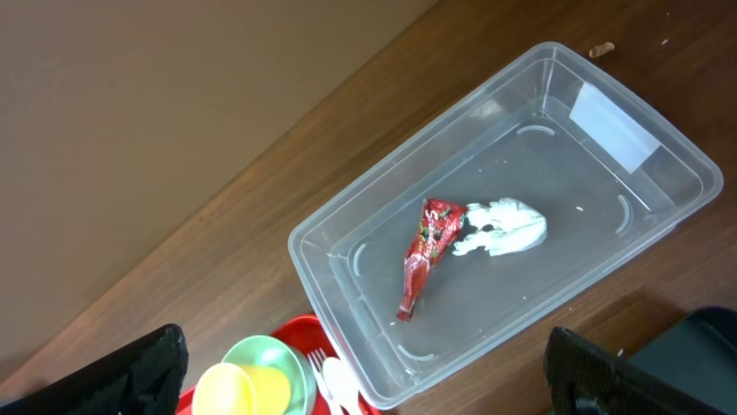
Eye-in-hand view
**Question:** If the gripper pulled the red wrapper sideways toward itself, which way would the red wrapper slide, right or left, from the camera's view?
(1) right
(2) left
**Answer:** (2) left

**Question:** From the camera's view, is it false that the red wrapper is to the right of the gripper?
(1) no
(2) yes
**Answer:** (1) no

